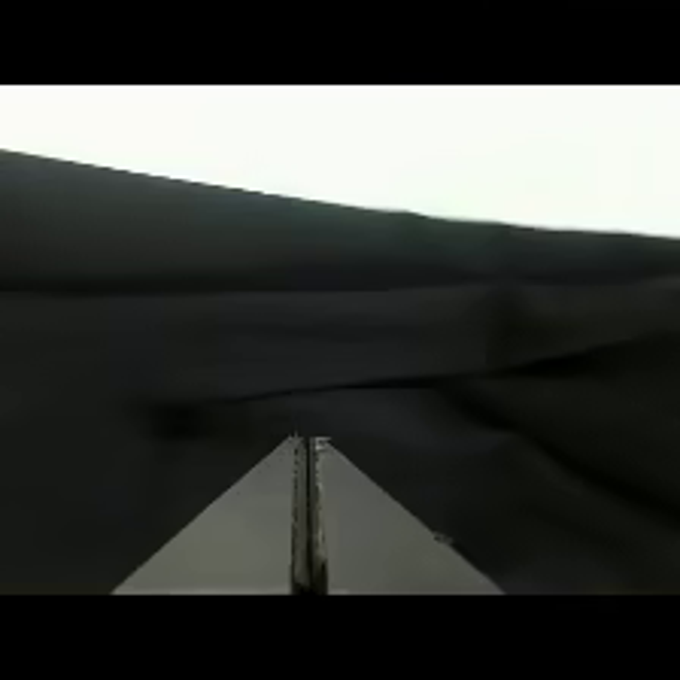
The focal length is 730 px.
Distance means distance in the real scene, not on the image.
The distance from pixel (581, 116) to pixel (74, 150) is 25.4 cm.
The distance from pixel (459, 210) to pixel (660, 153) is 14.8 cm.
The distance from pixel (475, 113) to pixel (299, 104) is 9.2 cm.
